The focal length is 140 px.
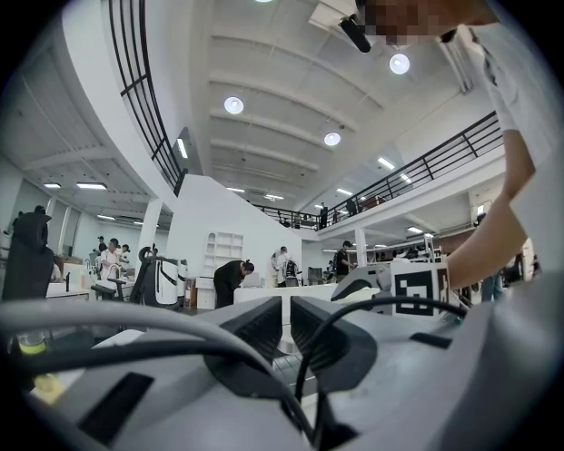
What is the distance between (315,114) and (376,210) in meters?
3.697

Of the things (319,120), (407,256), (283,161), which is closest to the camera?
(407,256)

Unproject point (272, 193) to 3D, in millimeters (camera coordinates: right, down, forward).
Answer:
(-498, -1586, 6676)

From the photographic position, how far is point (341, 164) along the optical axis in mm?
4923

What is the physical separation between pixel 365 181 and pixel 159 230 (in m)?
8.194

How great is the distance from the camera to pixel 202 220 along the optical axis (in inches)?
133.95

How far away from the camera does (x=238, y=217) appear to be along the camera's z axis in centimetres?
382.3

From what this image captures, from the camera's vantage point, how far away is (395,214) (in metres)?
3.034

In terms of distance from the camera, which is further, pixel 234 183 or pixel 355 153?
pixel 234 183

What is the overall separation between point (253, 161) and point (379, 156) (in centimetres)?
495.4

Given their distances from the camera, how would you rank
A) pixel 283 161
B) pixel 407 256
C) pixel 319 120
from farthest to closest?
pixel 283 161
pixel 319 120
pixel 407 256

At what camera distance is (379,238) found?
495.9 cm

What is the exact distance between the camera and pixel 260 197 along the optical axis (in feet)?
21.520

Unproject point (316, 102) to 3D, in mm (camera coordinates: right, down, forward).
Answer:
(1076, -3875, 3377)

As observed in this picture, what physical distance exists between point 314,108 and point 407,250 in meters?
5.209

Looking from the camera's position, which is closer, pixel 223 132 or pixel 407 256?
pixel 407 256

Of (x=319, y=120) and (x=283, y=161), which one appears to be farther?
(x=283, y=161)

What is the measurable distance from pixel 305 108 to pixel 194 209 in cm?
464.2

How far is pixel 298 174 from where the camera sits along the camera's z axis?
20.450 ft

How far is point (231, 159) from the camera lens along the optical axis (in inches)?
214.32

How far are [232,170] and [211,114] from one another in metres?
2.664

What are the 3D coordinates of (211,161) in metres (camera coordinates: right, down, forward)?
(-3.120, -2.844, 5.311)

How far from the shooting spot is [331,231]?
5281 mm
